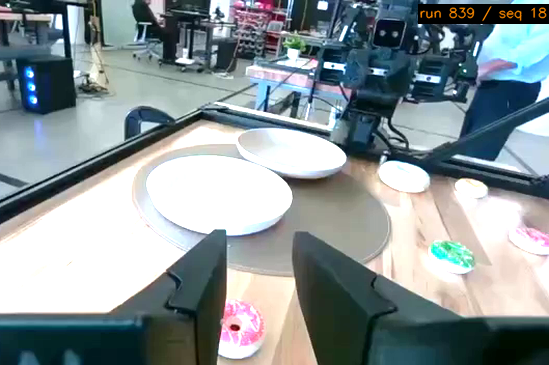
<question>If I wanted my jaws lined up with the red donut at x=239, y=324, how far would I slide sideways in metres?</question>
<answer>0.008 m left.</answer>
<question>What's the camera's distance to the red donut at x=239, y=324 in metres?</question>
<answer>Approx. 0.291 m.</answer>
